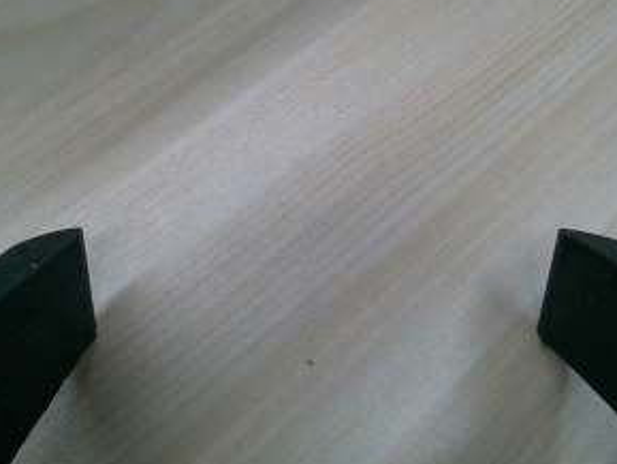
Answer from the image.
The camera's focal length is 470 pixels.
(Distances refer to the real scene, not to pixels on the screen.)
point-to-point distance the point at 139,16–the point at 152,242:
3.7in
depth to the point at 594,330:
3.5in
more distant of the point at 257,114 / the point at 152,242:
the point at 257,114
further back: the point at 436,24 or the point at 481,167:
the point at 436,24
